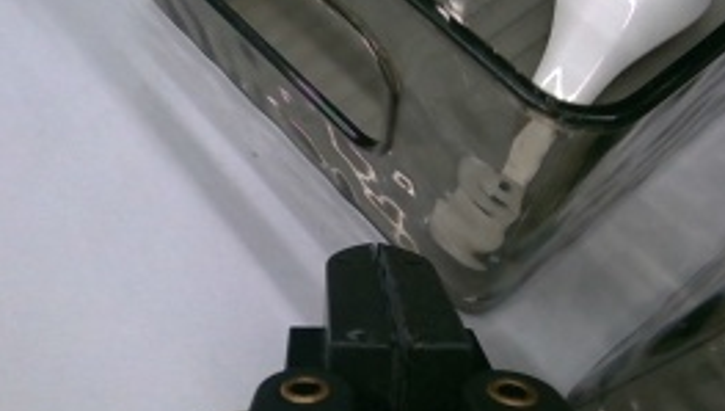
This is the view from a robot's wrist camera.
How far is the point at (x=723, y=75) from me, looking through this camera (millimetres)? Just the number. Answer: 108
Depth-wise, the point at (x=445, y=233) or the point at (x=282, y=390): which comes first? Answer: point at (x=282, y=390)
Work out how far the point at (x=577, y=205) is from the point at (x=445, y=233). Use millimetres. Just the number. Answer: 26
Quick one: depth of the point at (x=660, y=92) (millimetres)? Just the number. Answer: 82
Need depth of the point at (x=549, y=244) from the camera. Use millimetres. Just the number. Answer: 128
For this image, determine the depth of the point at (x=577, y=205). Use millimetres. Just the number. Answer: 112
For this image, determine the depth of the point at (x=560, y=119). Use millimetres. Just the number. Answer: 82
